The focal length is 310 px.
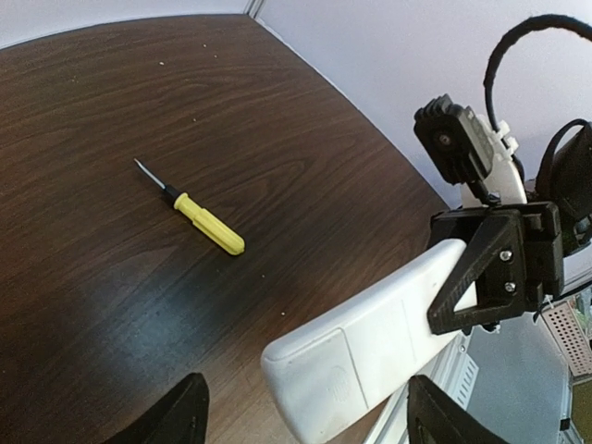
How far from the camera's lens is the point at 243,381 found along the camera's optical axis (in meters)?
0.244

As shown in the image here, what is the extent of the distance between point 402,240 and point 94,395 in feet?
1.395

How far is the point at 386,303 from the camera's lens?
0.429 feet

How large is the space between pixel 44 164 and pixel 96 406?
0.238 m

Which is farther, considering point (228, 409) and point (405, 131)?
point (405, 131)

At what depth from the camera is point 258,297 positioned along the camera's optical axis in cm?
29.3

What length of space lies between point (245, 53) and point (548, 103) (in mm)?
581

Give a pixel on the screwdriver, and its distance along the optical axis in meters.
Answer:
(205,225), 0.288 meters

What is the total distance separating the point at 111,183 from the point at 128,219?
0.047 metres

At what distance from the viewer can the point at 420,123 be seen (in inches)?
6.63

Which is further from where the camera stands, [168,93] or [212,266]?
[168,93]

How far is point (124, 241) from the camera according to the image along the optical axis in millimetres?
252

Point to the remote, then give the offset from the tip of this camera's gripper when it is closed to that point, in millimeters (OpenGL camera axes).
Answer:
[370,342], offset (28, 5, -33)

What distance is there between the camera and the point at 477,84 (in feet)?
1.579

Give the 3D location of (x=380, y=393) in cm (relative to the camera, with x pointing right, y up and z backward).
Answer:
(3.6, -7.6, -12.9)

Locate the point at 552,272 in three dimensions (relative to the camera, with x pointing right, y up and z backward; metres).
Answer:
(0.153, -0.025, -0.148)

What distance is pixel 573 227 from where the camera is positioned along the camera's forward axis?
0.678ft

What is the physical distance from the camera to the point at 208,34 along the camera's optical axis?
499 millimetres

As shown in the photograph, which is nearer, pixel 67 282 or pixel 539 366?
pixel 67 282
